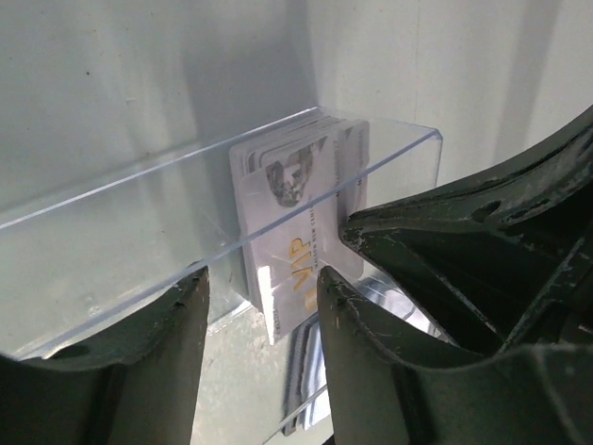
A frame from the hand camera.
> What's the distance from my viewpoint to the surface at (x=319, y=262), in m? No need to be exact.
Roughly 0.19 m from the viewpoint.
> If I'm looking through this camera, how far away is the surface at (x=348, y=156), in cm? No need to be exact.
Roughly 17 cm.
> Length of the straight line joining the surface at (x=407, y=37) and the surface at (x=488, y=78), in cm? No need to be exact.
I get 12 cm.
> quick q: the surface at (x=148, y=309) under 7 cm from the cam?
No.
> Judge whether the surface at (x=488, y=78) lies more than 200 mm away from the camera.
Yes.
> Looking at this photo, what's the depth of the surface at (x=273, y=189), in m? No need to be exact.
The depth is 0.15 m.
